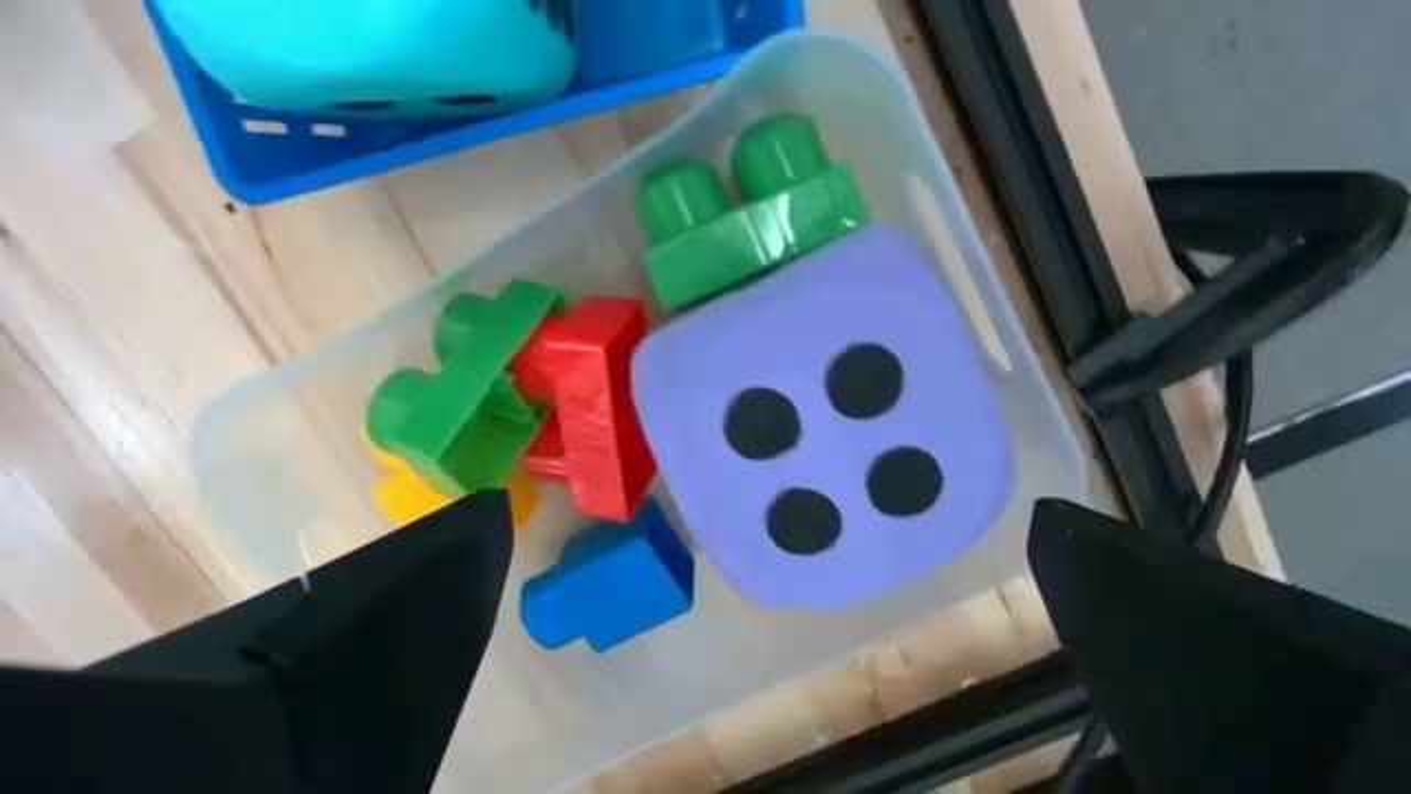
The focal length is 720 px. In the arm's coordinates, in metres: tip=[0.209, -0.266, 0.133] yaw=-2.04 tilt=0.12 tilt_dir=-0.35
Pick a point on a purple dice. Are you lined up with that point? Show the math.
Purple dice: pixel (816, 395)
Going straight down, the gripper lands at: (757, 421)
Offset right in the image: about 0.012 m
Offset up in the image: about 0.006 m
Image right, in the arm's axes = (cos(yaw), sin(yaw)) = (cos(-2.04), sin(-2.04)) = (-0.452, -0.892)
Image up, in the arm's axes = (-sin(yaw), cos(yaw)) = (0.892, -0.452)
Move = offset right * image right + offset up * image up = 0.012 * (-0.452, -0.892) + 0.006 * (0.892, -0.452) = (0.000, -0.013) m
Goal = tip + move = (0.209, -0.266) + (0.000, -0.013) = (0.209, -0.279) m
Distance to move = sqrt(0.000^2 + (-0.013)^2) = 0.013 m
Lined up (within 0.02 m)? 0.013 < 0.02, so yes
